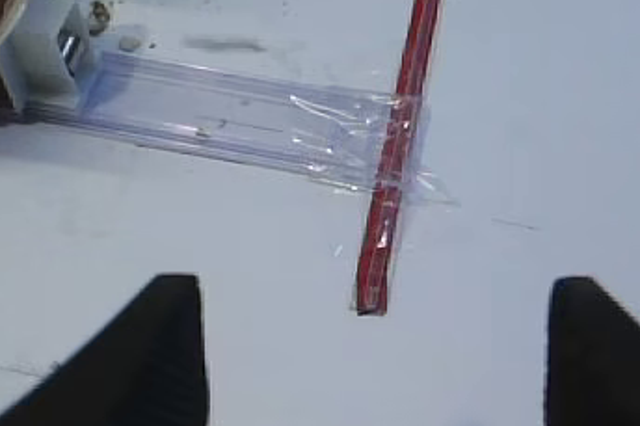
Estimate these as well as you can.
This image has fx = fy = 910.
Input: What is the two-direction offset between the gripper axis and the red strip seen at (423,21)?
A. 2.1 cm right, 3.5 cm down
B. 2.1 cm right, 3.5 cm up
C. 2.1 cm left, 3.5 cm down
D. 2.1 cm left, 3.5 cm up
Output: A
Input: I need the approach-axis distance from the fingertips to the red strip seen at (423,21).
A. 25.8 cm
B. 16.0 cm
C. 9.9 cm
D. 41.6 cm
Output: A
